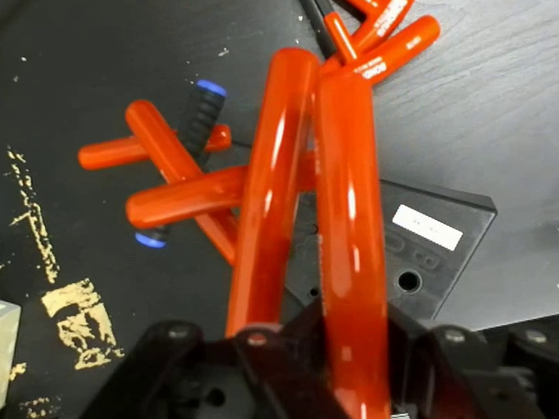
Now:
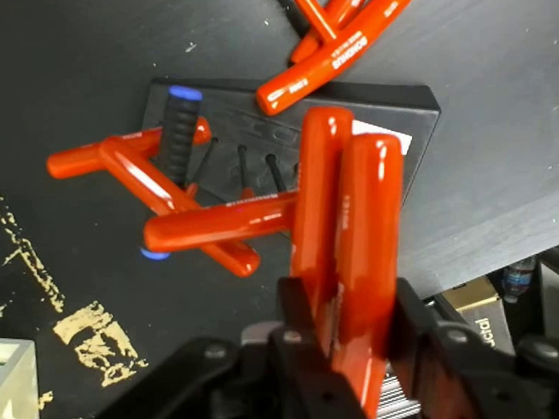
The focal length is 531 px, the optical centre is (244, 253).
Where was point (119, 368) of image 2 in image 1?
[95, 353]
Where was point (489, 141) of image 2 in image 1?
[499, 191]
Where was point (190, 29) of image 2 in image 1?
[226, 35]
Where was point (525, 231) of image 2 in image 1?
[527, 291]
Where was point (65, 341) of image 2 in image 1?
[50, 313]
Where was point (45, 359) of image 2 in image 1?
[27, 328]
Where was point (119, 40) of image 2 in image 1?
[161, 36]
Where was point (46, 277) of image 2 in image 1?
[47, 245]
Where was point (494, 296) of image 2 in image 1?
hidden
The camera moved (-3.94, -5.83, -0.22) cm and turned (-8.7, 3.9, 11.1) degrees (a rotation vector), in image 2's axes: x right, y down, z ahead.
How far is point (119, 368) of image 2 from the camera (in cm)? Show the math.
In image 1: (95, 353)
Lens distortion: small
Without the rotation = (95, 353) rotated by (8.7, -3.9, -11.1) degrees = (73, 303)
Shift in y = 303 - 368 = -65 px
Pixels from centre = 303 - 253 = 50 px
Depth = (focal length * move down - pixels from centre * move ahead) / shift = (531 * (-5.83) - 50 * (-0.22)) / (-65) = (-3095.73 - (-11)) / (-65) = -3084.73 / (-65) = 47.5 cm
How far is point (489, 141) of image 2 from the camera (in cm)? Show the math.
In image 1: (499, 191)
Lens distortion: small
Without the rotation = (499, 191) rotated by (8.7, -3.9, -11.1) degrees = (440, 65)
Shift in y = 65 - 141 = -76 px
Pixels from centre = 65 - 253 = -188 px
Depth = (focal length * move down - pixels from centre * move ahead) / shift = (531 * (-5.83) - (-188) * (-0.22)) / (-76) = (-3095.73 - 41.36) / (-76) = -3137.09 / (-76) = 41.3 cm
